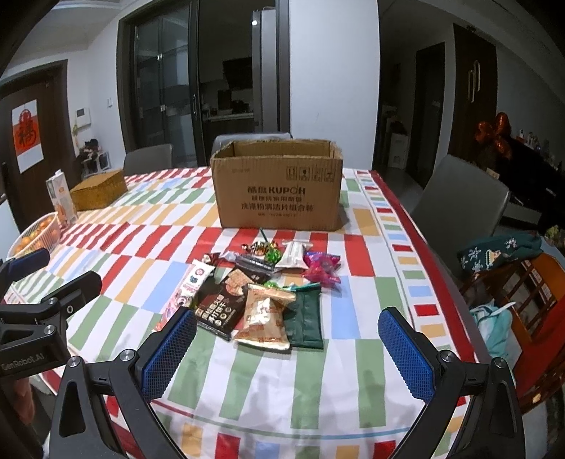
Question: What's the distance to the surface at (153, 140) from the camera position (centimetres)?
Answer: 169.5cm

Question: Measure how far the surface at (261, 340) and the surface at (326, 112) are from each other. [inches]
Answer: 57.5in

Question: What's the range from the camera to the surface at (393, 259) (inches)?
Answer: 14.0in

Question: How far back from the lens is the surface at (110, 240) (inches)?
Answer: 16.8in

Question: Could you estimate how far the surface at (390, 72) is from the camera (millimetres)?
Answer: 2654mm

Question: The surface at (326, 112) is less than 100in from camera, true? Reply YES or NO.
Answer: YES

